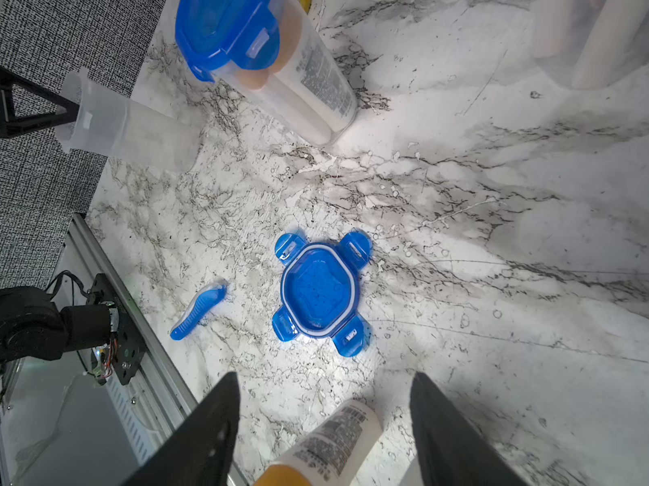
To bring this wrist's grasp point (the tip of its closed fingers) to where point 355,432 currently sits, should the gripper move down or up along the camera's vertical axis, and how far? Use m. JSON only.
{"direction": "down", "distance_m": 0.078}

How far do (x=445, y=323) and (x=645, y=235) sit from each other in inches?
5.10

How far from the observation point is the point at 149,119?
1.158ft

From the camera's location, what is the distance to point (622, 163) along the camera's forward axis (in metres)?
0.174

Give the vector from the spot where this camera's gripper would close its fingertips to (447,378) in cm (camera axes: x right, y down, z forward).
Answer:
(9.3, 4.9, 11.4)

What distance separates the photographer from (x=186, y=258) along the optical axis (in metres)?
0.391

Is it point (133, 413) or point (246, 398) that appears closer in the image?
point (246, 398)

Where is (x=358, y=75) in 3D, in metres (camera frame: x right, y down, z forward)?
(0.036, -0.165, 0.282)

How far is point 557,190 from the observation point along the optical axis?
189 mm

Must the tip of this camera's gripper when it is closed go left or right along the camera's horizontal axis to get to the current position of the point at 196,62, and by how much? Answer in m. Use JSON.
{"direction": "left", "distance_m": 0.085}

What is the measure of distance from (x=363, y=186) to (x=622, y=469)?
0.802 ft

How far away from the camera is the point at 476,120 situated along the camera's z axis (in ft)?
0.723

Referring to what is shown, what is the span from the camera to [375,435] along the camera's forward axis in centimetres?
21.8

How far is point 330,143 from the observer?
0.947 ft

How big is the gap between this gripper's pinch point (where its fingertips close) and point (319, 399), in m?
0.188

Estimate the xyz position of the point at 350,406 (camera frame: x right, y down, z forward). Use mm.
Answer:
(21, 126, 229)

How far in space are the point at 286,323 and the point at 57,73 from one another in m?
0.650

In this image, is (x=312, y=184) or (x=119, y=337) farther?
(x=119, y=337)

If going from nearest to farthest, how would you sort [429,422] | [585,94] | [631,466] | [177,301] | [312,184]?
1. [429,422]
2. [631,466]
3. [585,94]
4. [312,184]
5. [177,301]

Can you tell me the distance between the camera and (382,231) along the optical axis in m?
0.250

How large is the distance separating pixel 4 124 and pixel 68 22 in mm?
395

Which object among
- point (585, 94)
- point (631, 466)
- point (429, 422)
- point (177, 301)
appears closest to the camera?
point (429, 422)

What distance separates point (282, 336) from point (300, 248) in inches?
3.40

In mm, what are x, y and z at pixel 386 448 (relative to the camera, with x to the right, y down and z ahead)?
(51, 157, 226)

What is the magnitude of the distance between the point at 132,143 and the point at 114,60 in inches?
14.92

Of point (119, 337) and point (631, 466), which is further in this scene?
point (119, 337)

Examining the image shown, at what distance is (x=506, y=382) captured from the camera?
7.55 inches
